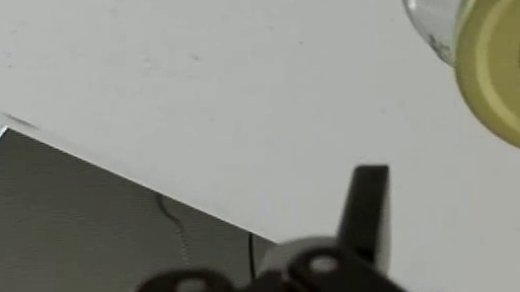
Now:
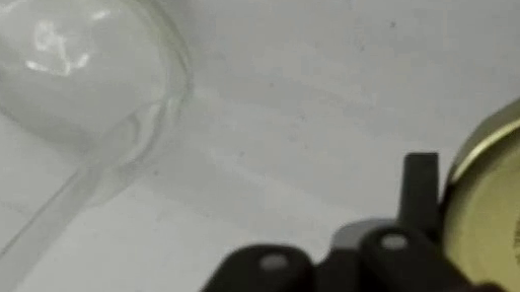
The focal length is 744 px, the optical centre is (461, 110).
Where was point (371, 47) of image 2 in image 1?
out of view
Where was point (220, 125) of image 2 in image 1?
out of view
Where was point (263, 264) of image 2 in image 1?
on the gripper
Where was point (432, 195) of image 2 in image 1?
on the gripper
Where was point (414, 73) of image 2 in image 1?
out of view
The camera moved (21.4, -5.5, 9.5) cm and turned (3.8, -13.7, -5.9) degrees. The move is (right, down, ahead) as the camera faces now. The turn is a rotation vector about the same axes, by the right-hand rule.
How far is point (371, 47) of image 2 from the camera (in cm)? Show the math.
Match in image 1: out of view, so can't triangulate
Estimated depth ≈ 21.3 cm
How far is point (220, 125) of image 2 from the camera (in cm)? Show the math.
Match in image 1: out of view, so can't triangulate
Estimated depth ≈ 23.4 cm
